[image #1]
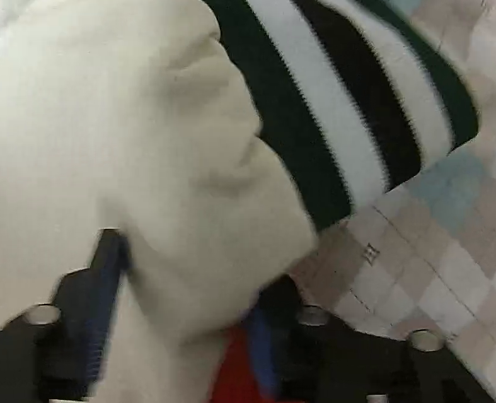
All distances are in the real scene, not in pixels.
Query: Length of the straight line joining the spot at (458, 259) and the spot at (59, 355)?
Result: ~13.2 cm
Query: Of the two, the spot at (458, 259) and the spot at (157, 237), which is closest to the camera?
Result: The spot at (157, 237) is closest.
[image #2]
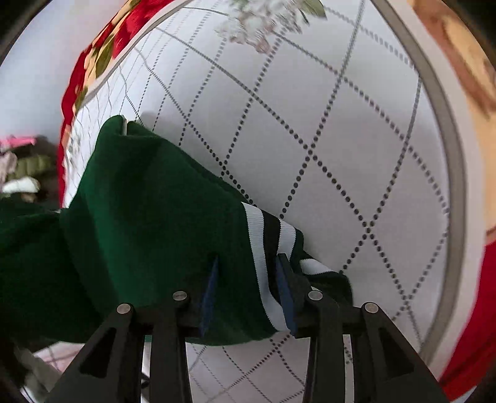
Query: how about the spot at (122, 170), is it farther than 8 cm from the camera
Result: yes
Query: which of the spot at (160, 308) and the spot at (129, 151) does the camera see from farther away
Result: That would be the spot at (129, 151).
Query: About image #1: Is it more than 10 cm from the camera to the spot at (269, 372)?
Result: no
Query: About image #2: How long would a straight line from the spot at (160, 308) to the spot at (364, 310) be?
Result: It's about 8.7 cm.
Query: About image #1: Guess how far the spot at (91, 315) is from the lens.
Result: The camera is 7.8 cm from the spot at (91, 315).
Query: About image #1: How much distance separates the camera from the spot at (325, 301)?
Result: Maybe 14.7 cm.
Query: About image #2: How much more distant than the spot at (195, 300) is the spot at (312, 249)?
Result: 7.1 cm more distance.
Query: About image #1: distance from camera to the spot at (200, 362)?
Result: Roughly 11.7 cm.
